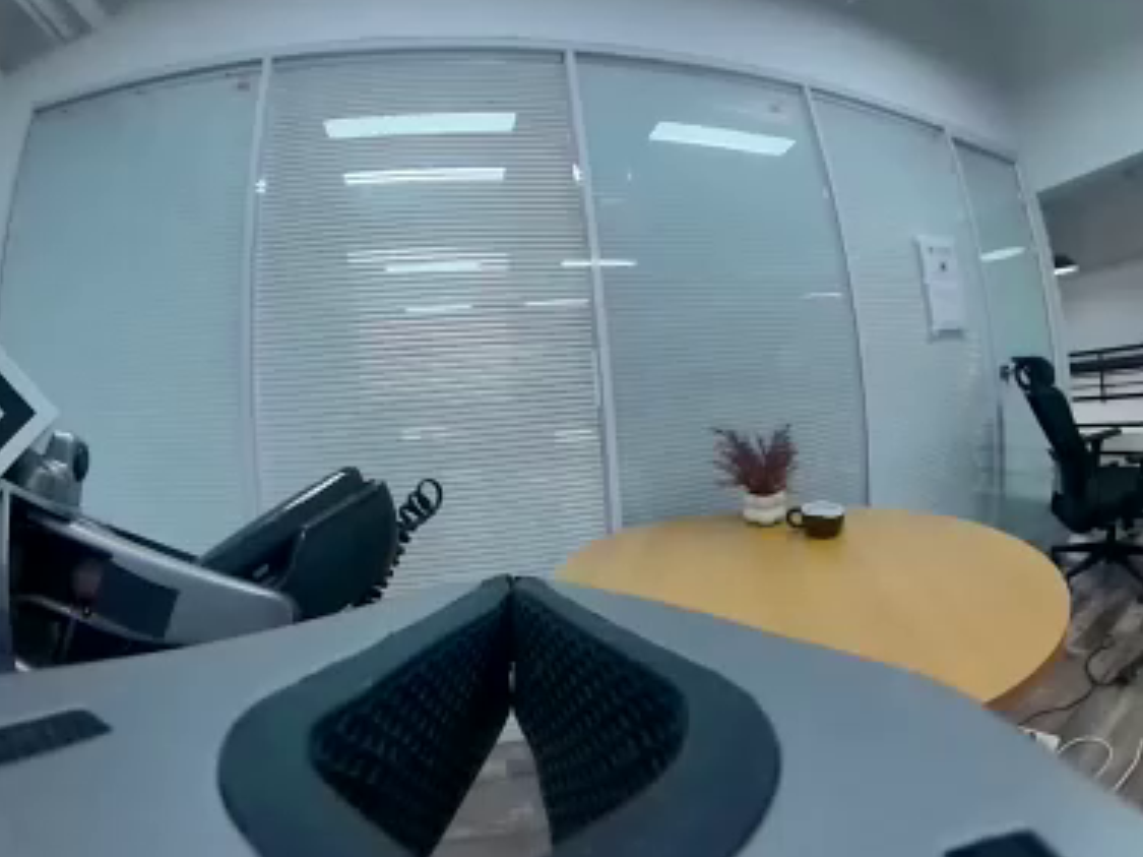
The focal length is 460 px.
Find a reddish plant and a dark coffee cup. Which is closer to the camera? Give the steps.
Reddish plant: at (757, 465), depth ~ 107.9 cm
Dark coffee cup: at (818, 516), depth ~ 90.4 cm
Compare the depths: 90.4 < 107.9
Closer to the camera: dark coffee cup
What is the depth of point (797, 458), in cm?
146.3
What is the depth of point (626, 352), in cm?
140.6
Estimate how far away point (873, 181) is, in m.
1.635
